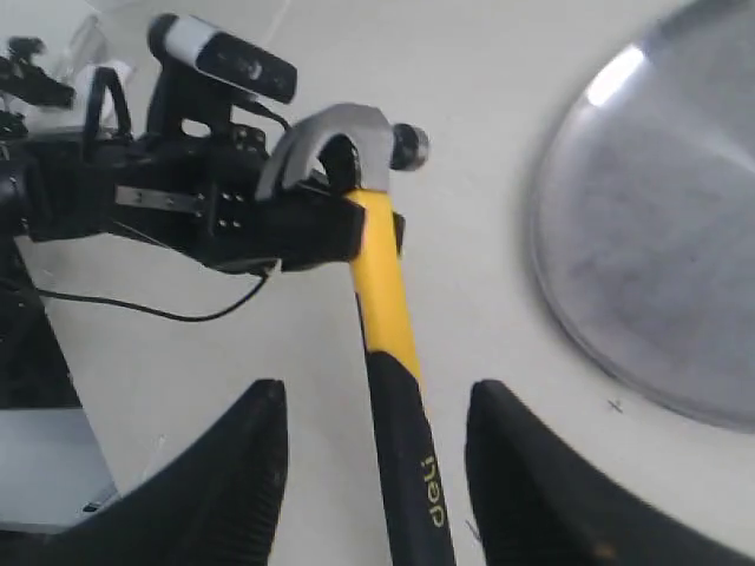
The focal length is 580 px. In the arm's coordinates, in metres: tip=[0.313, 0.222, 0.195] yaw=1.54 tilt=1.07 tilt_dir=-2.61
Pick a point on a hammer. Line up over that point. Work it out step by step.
Hammer: pixel (379, 147)
Going straight down, the gripper lands at: (704, 501)
Offset right in the image ≈ -0.054 m
Offset up in the image ≈ 0.133 m
Image right, in the arm's axes = (cos(yaw), sin(yaw)) = (cos(1.54), sin(1.54)) = (0.031, 1.000)
Image up, in the arm's axes = (-sin(yaw), cos(yaw)) = (-1.000, 0.031)
Move = offset right × image right + offset up × image up = -0.054 × (0.031, 1.000) + 0.133 × (-1.000, 0.031) = (-0.135, -0.050) m
New position = tip + move = (0.313, 0.222) + (-0.135, -0.050) = (0.178, 0.172) m
Length of the move = √((-0.135)² + (-0.050)²) = 0.144 m
Already lined up (within 0.02 m)? 0.144 ≥ 0.02, so no
